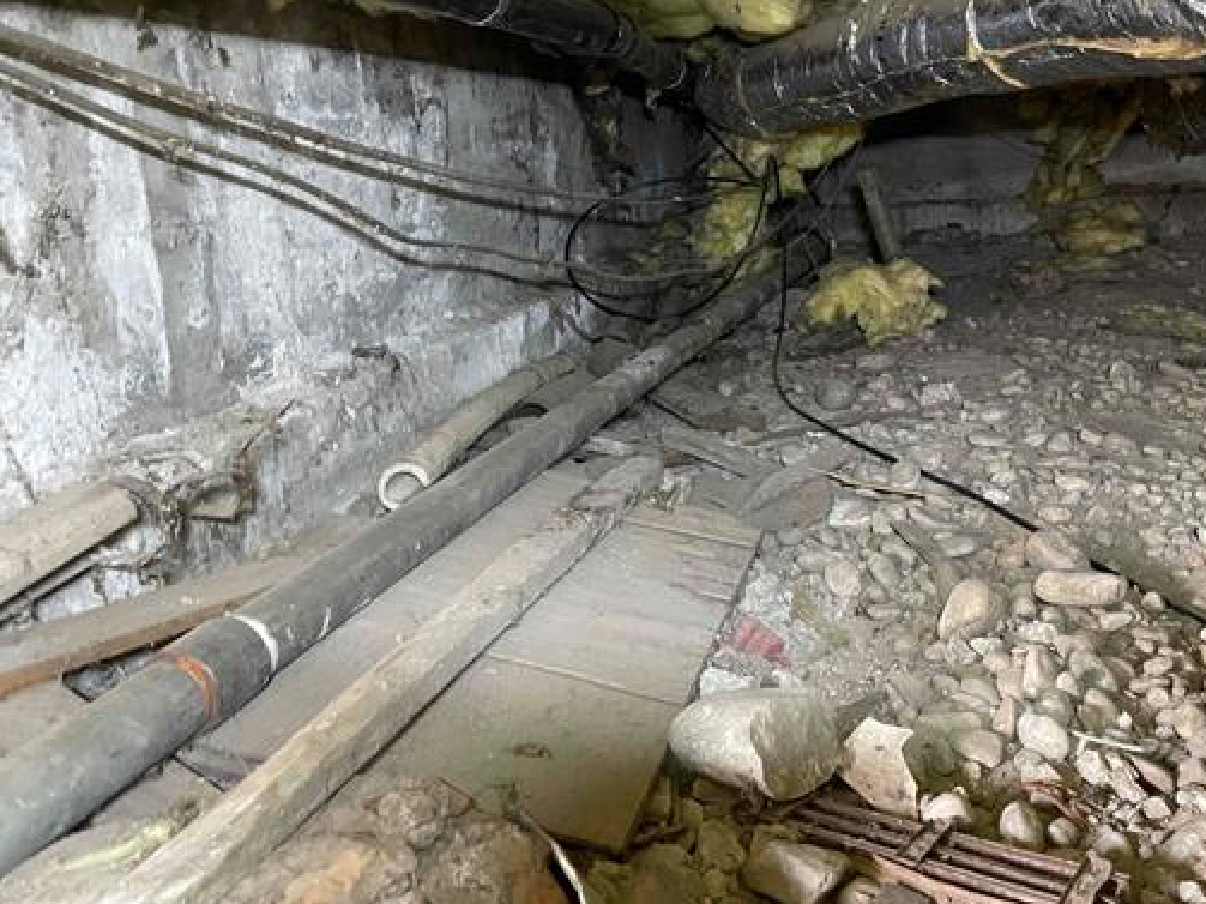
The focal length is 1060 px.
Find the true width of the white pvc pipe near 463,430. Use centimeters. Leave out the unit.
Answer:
6.3
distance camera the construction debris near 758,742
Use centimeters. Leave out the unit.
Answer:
114.3
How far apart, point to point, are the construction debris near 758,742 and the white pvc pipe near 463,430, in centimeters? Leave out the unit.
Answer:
95.9
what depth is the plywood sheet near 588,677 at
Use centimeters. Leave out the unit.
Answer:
131.7
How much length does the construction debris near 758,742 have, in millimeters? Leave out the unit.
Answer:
189
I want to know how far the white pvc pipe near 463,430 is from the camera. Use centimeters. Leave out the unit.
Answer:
190.4
